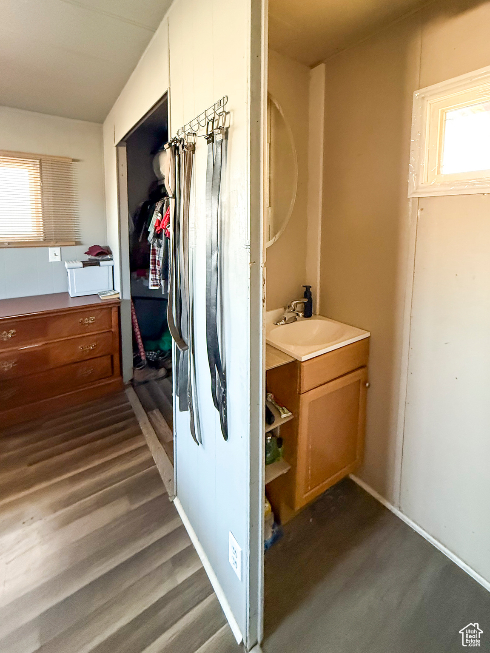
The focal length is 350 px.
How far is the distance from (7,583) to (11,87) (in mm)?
2704

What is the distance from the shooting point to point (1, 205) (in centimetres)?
265

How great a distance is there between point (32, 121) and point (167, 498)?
2859mm

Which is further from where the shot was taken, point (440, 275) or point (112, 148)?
point (112, 148)

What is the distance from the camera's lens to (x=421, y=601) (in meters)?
1.39

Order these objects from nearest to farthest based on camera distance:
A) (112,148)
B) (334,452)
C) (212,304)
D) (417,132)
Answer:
(212,304), (417,132), (334,452), (112,148)

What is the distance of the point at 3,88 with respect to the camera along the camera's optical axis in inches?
87.0

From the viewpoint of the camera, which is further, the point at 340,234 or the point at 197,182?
the point at 340,234

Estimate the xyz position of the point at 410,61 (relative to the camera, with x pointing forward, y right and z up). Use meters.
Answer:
(1.46, 0.69, 1.10)

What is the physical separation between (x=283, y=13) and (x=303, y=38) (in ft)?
0.72

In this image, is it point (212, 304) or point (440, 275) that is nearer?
point (212, 304)

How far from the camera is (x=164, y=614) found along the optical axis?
1343mm

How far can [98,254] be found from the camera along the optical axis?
2.98 metres

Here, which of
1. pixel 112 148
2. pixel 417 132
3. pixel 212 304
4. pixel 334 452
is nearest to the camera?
pixel 212 304

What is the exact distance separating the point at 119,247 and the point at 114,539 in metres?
2.04

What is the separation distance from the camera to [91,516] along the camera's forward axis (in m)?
1.79

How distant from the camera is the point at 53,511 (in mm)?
1831

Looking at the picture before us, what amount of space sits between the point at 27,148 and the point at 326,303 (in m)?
2.54

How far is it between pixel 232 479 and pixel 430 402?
3.13 feet

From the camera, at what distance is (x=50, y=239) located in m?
2.90

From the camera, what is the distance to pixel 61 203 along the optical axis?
9.50ft

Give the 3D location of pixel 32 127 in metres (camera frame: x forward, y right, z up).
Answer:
(2.68, -1.61, 1.51)

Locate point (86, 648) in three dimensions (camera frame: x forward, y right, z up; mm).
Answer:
(1239, -559, -1132)
